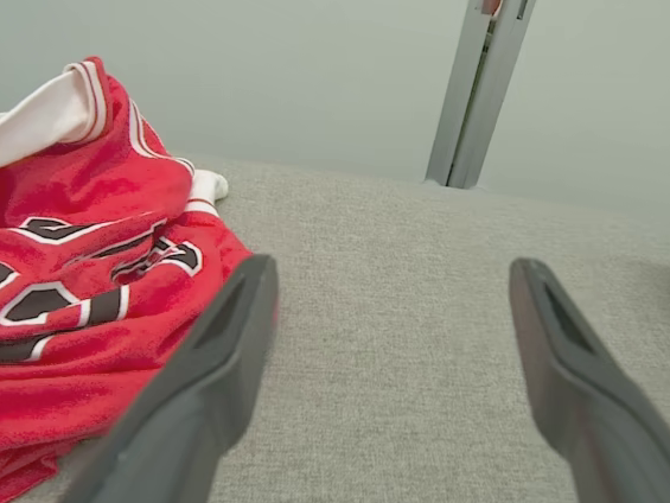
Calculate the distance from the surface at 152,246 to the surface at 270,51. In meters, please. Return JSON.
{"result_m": 0.477}
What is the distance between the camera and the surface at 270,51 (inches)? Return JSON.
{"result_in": 27.7}
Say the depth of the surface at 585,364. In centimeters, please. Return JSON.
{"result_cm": 7.8}
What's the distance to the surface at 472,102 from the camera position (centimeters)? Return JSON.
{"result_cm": 74.9}
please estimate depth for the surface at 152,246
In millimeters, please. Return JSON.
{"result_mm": 291}
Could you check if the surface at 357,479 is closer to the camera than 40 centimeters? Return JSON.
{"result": true}
